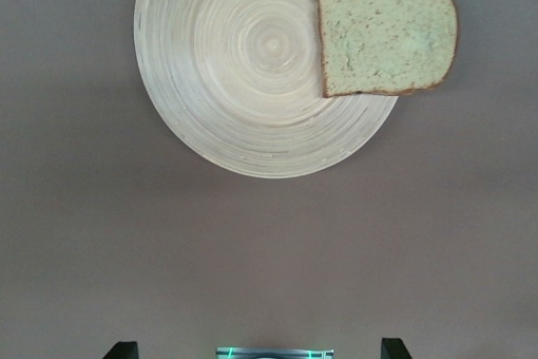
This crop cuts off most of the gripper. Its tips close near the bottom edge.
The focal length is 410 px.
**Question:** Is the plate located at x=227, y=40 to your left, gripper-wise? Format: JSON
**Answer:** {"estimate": true}

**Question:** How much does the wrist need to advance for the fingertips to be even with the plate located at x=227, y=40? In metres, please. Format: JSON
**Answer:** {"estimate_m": 0.322}

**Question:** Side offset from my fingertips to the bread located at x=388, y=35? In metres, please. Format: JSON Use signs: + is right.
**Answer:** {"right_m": 0.115}

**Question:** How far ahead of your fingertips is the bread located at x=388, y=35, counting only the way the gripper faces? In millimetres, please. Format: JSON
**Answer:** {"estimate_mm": 280}

